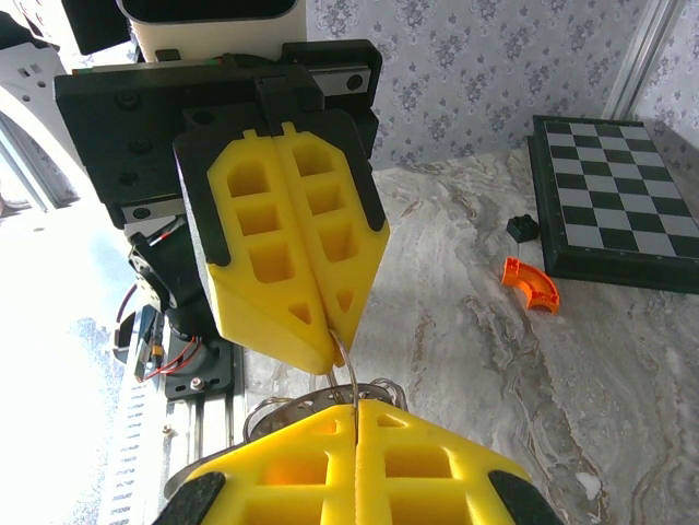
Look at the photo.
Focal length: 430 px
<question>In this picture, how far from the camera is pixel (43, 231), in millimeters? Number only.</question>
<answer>647</answer>
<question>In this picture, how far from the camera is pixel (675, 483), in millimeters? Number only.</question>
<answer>365</answer>
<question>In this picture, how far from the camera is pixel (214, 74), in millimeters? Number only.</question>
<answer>125</answer>
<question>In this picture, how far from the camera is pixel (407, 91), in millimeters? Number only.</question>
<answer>701</answer>
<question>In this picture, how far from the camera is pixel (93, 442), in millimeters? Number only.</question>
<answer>415</answer>
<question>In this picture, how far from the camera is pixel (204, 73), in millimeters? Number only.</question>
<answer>125</answer>
